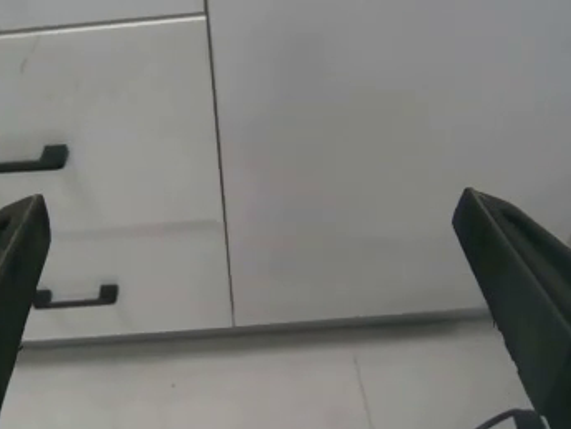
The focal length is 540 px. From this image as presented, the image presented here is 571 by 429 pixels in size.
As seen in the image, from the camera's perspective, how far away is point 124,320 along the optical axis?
0.660 meters

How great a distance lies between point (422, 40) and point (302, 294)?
335mm

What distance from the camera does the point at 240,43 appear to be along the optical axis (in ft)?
1.370

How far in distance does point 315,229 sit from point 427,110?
16.7 cm

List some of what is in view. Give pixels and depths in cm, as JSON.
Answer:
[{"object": "drawers", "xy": [2, 96], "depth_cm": 41.3}]

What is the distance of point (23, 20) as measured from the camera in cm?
37.5

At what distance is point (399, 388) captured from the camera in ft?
2.495

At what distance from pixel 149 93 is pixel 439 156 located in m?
0.276

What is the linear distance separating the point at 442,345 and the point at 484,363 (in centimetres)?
5.9

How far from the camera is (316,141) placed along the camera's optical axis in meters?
0.499

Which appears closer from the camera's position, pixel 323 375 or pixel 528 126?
pixel 528 126

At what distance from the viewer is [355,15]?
418 millimetres

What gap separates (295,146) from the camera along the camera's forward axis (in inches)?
19.60

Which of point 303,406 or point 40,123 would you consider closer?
point 40,123

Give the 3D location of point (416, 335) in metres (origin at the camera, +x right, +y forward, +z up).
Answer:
(0.188, 0.819, -0.177)

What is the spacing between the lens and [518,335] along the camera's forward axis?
0.353 ft

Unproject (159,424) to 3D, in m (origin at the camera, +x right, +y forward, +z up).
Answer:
(-0.169, 0.700, -0.281)

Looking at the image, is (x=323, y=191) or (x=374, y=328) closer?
(x=323, y=191)
